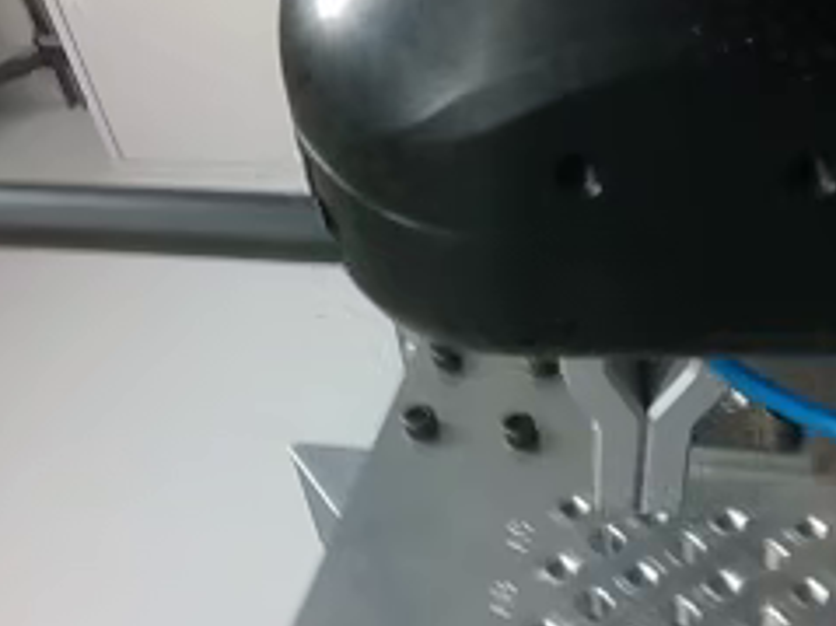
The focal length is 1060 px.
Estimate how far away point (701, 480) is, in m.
0.279
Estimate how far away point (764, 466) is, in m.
0.279
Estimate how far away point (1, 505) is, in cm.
126.5
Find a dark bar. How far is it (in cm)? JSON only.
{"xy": [71, 215], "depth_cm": 46.3}
